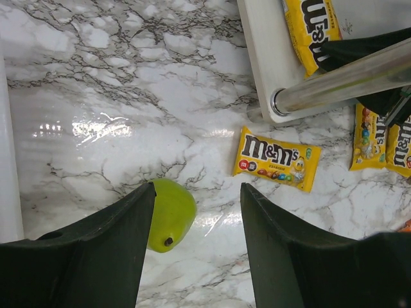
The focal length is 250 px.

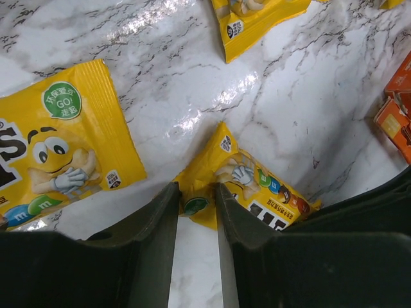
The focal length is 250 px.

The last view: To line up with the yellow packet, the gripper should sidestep left.
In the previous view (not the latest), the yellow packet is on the right.
